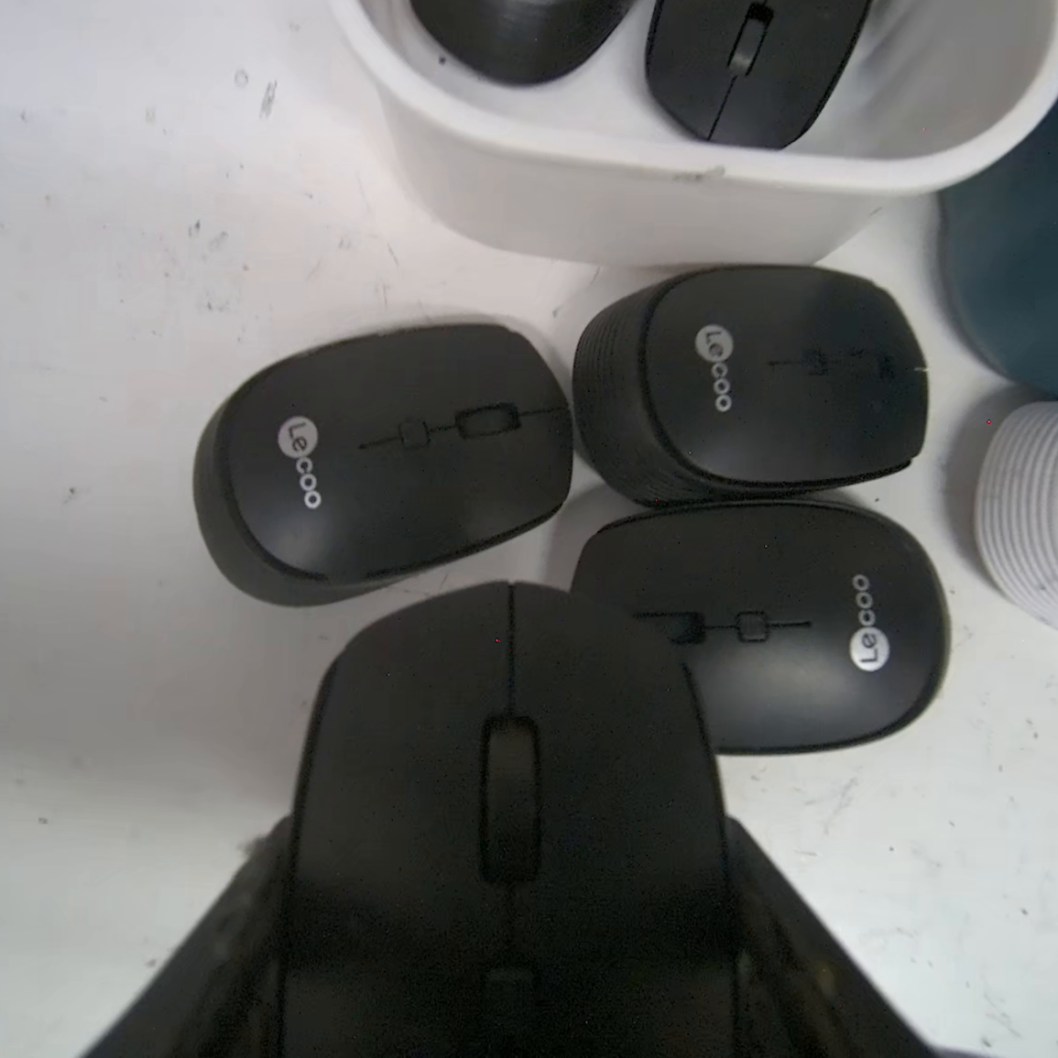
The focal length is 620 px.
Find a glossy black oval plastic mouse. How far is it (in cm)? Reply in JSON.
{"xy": [748, 376], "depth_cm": 15.1}
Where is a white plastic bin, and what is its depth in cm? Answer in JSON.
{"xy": [559, 170], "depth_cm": 12.9}
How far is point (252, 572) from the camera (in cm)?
14.6
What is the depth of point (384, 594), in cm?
17.0
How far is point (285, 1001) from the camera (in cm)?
7.1
